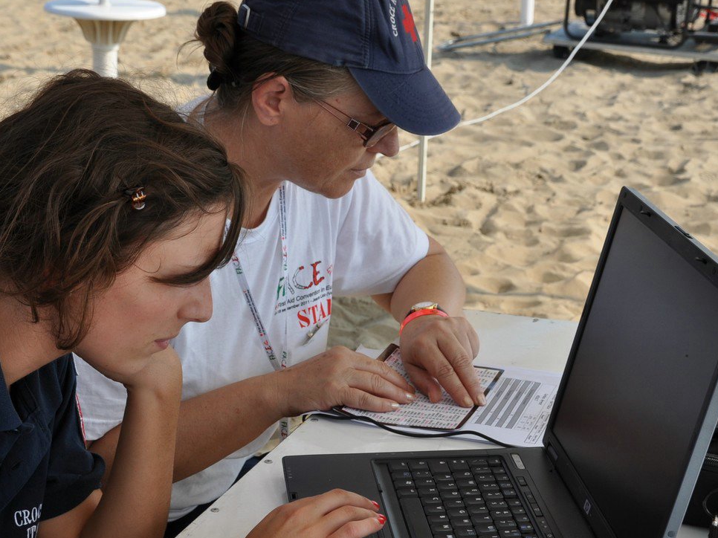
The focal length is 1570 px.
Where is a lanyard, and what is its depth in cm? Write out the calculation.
Position in the image: (258, 311)
Edge pixels: (282, 185), (282, 437)
Apparent span = 437 - 185 = 252 px
True span ≈ 27.3 cm
Distance = focal length × true span / apparent span = 1570 × 27.3 / 252 = 170.1 cm
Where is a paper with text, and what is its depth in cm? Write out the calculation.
Position in the image: (492, 419)
Edge pixels: (347, 409), (551, 405)
Apparent span = √((551 - 347)² + (409 - 405)²) = 204 px
True span ≈ 20.6 cm
Distance = focal length × true span / apparent span = 1570 × 20.6 / 204 = 158.5 cm
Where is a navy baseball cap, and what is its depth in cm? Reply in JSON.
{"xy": [351, 28], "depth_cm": 155.9}
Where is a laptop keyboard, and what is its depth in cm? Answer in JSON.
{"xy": [480, 537], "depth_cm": 132.4}
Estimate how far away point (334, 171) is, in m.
1.609
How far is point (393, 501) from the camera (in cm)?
138.8
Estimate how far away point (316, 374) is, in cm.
159.2
